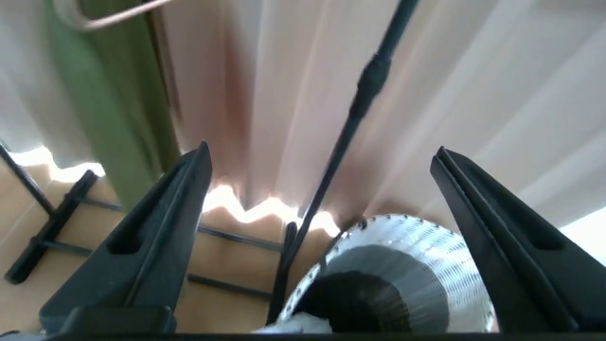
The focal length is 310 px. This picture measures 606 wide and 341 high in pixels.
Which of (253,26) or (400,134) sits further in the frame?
(400,134)

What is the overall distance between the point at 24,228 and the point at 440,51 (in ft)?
3.845

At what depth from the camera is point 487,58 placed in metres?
0.607

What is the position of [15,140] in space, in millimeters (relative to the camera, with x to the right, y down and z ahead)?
(-822, -94, 872)

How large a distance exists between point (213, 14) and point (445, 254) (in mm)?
732

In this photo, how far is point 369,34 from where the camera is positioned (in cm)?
57.7

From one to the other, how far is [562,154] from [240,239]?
2.948ft

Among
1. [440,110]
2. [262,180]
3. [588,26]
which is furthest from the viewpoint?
[262,180]

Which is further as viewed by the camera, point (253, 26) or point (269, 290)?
point (269, 290)

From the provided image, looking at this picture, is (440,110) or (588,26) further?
(440,110)

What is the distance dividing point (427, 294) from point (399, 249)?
147 millimetres

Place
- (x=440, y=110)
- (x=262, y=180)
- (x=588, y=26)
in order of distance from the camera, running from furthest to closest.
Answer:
(x=262, y=180)
(x=440, y=110)
(x=588, y=26)

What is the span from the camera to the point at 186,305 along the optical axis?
0.861 meters

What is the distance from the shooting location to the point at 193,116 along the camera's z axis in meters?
0.754

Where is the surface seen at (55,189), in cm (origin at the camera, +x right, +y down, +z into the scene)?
(-75.8, 5.1, 93.5)

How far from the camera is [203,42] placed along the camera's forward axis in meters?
0.580

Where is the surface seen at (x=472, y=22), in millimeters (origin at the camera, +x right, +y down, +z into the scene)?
(314, -279, 563)

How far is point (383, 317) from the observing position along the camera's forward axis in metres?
0.947

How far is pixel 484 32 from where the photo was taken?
574 millimetres

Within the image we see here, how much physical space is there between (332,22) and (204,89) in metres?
0.310

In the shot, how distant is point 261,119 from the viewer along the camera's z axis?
0.757 m

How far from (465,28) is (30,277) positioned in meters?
1.198

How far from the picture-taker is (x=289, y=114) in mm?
740
